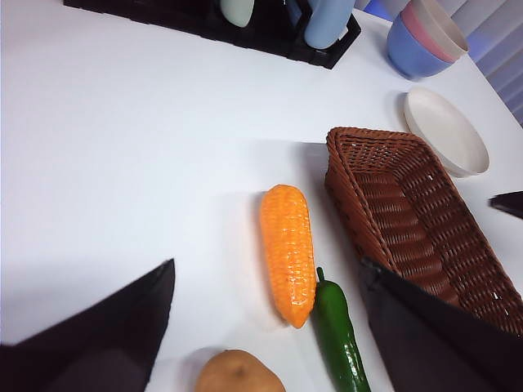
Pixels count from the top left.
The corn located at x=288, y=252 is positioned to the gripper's right.
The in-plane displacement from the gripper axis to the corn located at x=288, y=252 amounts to 1.8 cm to the right and 8.6 cm down.
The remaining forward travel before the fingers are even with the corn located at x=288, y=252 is 16.7 cm.
